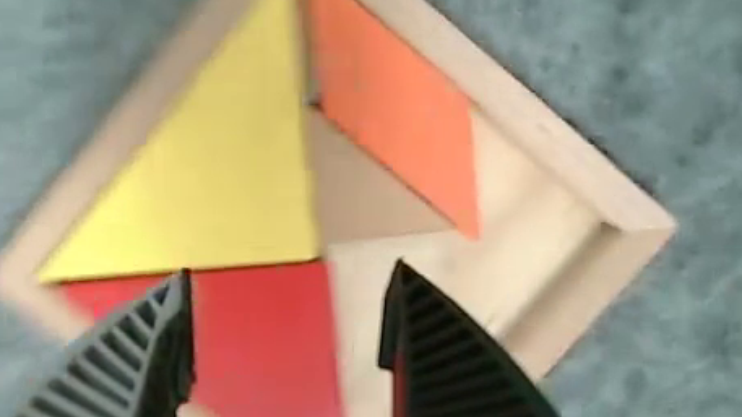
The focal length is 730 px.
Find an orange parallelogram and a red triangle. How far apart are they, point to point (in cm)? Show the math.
Orange parallelogram: at (395, 91), depth ≈ 17.5 cm
Red triangle: at (268, 367), depth ≈ 18.4 cm
Difference in the image plane ≈ 7.4 cm
Depth difference = 18.4 − 17.5 = 0.9 cm
Distance = √(difference in the image plane² + depth difference²) = √(7.4² + 0.9²) = 7.5 cm
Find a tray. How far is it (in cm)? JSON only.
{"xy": [538, 247], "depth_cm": 18.4}
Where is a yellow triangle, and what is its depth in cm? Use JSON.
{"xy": [220, 172], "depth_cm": 17.8}
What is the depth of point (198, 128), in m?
0.177
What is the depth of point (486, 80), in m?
0.174
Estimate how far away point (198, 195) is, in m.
0.179
